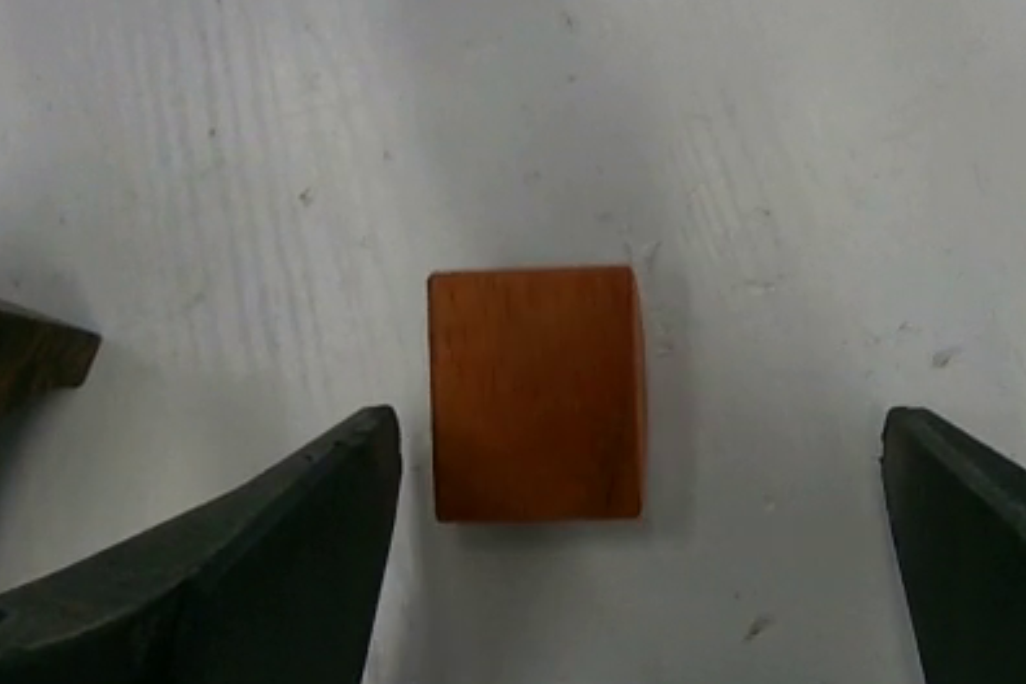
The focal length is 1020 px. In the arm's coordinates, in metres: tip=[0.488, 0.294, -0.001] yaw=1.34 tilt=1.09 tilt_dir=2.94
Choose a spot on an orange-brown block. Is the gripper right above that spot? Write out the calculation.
Orange-brown block: at (537, 351)
Where the gripper would land: (648, 405)
Error right in the picture: about -0.015 m
Error up in the picture: about 0.007 m
Picture right, in the arm's axes = (cos(yaw), sin(yaw)) = (cos(1.34), sin(1.34)) = (0.229, 0.973)
Picture up, in the arm's axes = (-sin(yaw), cos(yaw)) = (-0.973, 0.229)
Move = error right * picture right + error up * picture up = -0.015 * (0.229, 0.973) + 0.007 * (-0.973, 0.229) = (-0.010, -0.013) m
New position = tip + move = (0.488, 0.294) + (-0.010, -0.013) = (0.478, 0.281) m
Length of the move = sqrt((-0.010)^2 + (-0.013)^2) = 0.016 m
Lined up (within 0.02 m)? 0.016 < 0.02, so yes
